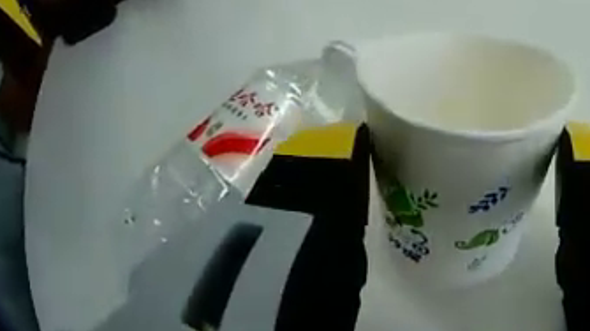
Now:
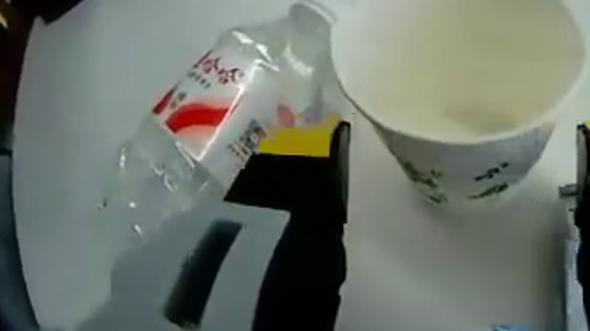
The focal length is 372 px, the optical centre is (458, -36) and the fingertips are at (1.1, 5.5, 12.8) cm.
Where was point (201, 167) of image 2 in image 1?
[233, 188]
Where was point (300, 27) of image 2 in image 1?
[330, 68]
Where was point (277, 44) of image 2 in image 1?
[306, 83]
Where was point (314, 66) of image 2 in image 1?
[342, 107]
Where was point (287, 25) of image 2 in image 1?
[319, 66]
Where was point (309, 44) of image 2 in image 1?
[337, 86]
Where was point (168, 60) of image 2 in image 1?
[199, 92]
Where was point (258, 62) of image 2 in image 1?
[291, 97]
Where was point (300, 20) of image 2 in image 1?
[331, 62]
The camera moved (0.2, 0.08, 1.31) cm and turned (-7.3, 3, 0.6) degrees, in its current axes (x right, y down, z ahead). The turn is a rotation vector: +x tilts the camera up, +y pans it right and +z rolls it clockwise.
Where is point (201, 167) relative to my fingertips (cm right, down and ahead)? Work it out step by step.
Same point in image 1: (233, 188)
Lens distortion: too large to triangulate
Estimated depth ≈ 9.3 cm
Right of the camera ≈ -9.0 cm
Down from the camera ≈ 7.1 cm
From the fingertips = (right, down, depth) − fingertips = (-9.0, 7.1, 9.3) − (1.1, 5.5, 12.8) = (-10.1, 1.6, -3.5) cm
Between the fingers? no
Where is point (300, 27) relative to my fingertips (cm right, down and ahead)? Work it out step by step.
Same point in image 1: (330, 68)
Lens distortion: too large to triangulate
Estimated depth ≈ 17.0 cm
Right of the camera ≈ -7.8 cm
Down from the camera ≈ 3.1 cm
From the fingertips = (right, down, depth) − fingertips = (-7.8, 3.1, 17.0) − (1.1, 5.5, 12.8) = (-8.9, -2.4, 4.2) cm
Between the fingers? no
